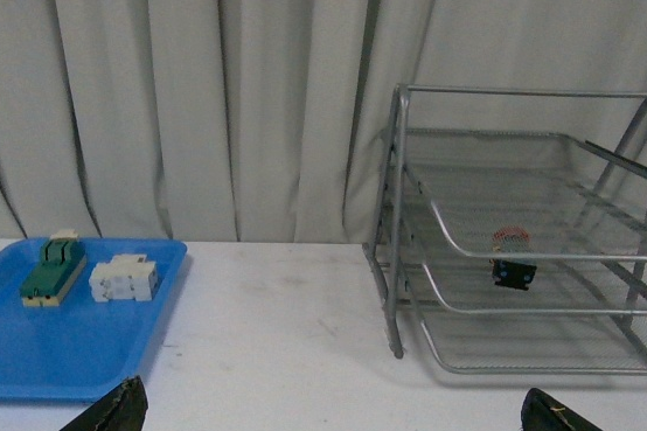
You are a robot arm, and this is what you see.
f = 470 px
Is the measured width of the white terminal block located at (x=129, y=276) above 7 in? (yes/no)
no

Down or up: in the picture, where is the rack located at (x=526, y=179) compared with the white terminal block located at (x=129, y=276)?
up

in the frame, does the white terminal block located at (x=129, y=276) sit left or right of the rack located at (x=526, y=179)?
left

